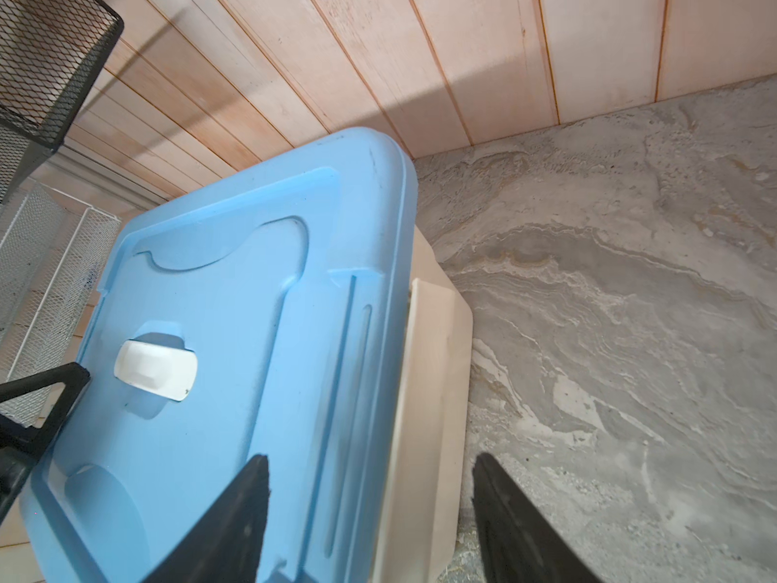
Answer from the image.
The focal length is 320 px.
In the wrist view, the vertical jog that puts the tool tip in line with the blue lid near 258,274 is two centimetres up.
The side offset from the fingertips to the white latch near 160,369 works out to eleven centimetres to the left.
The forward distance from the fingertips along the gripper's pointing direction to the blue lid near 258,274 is nine centimetres.
